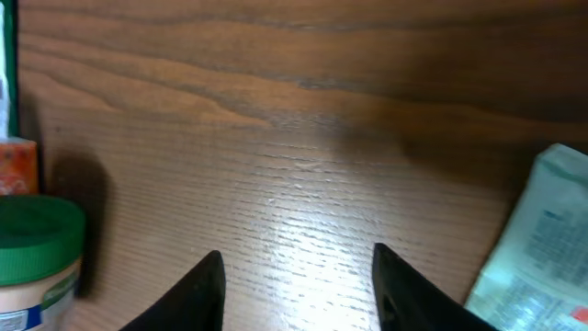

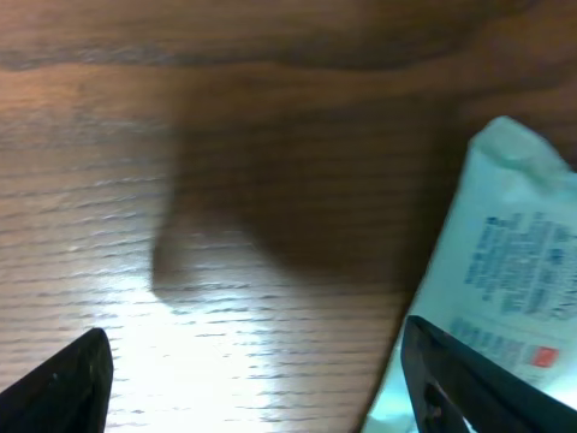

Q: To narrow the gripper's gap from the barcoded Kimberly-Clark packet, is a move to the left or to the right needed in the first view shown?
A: right
